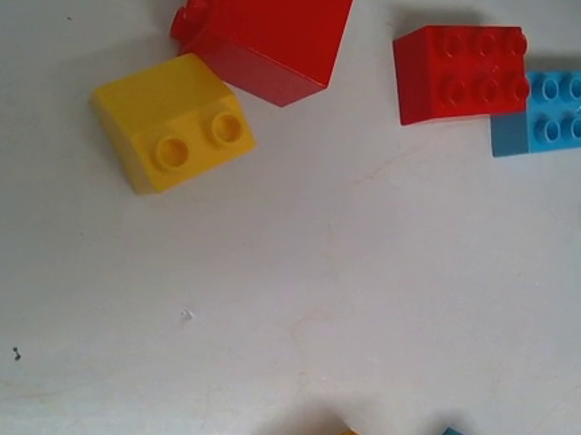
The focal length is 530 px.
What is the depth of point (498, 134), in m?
0.220
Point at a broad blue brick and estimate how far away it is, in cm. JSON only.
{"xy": [577, 106], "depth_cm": 21.9}
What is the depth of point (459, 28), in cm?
18.7
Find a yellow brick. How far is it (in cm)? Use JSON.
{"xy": [175, 122], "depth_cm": 13.6}
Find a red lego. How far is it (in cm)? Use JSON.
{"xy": [263, 16], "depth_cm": 14.1}
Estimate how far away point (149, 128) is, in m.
0.134
